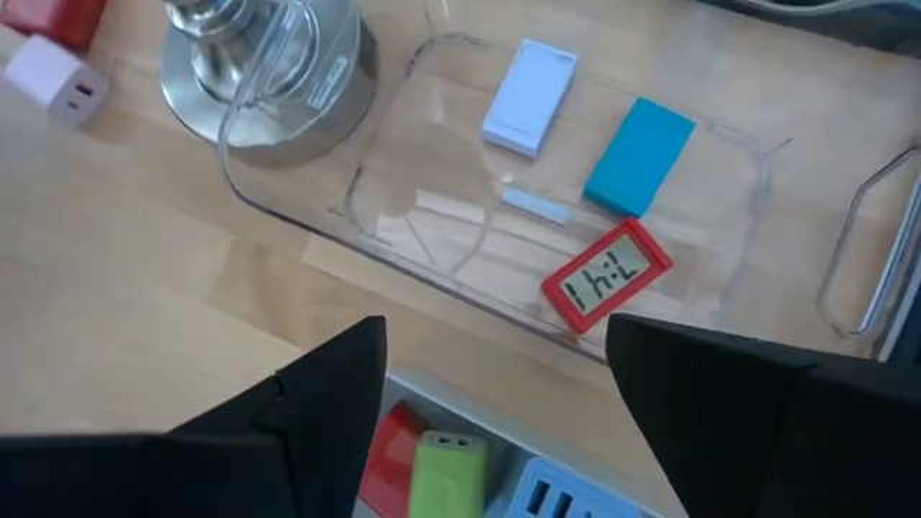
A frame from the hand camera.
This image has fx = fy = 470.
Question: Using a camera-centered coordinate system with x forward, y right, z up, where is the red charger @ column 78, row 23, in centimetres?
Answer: 31.9, -26.3, 16.2

